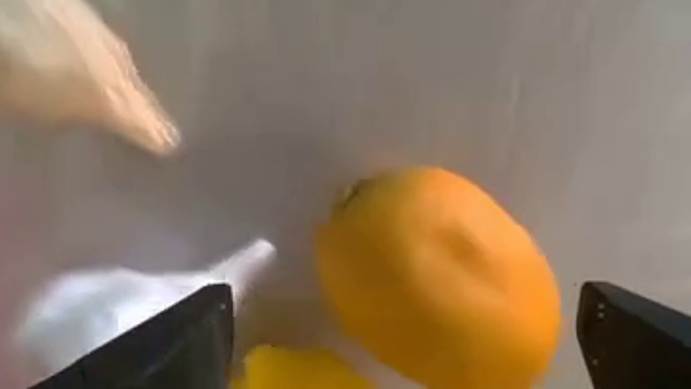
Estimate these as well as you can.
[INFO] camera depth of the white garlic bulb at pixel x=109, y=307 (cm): 16.1
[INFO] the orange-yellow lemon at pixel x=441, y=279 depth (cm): 15.2
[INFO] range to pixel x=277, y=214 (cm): 19.7
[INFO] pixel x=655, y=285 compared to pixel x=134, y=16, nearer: pixel x=134, y=16
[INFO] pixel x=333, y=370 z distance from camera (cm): 18.6
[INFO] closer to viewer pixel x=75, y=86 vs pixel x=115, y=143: pixel x=75, y=86
